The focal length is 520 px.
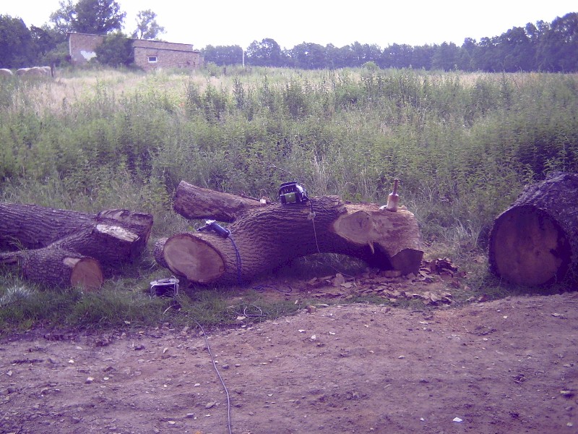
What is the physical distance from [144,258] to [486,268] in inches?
163

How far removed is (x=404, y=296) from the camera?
17.9 feet

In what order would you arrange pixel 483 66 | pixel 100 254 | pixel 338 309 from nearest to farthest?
1. pixel 338 309
2. pixel 100 254
3. pixel 483 66

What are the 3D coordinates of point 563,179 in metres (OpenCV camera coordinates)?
(3.04, -0.42, 5.77)

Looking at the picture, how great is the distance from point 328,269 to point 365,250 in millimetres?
615

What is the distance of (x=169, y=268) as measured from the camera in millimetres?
5629

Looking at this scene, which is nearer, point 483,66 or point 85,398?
point 85,398

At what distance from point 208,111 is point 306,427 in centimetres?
997

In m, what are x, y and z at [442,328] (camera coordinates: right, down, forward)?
(1.37, 0.99, 4.66)

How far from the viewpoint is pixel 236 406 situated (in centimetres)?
345

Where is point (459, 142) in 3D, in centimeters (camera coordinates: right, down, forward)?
(285, -124, 874)

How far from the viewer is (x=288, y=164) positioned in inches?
336

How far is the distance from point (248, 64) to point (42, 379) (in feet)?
113

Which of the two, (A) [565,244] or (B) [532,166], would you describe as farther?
(B) [532,166]

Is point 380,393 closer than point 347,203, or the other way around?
point 380,393

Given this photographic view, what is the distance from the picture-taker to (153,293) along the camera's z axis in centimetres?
555

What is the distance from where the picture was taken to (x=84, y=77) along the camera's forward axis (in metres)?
23.2

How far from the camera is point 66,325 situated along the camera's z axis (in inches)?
199

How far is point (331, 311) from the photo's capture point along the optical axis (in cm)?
501

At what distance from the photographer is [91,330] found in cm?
499

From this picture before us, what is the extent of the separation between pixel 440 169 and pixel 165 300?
4802 millimetres

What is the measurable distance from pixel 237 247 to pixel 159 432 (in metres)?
2.73

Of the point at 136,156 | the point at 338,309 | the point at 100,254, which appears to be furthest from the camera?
the point at 136,156
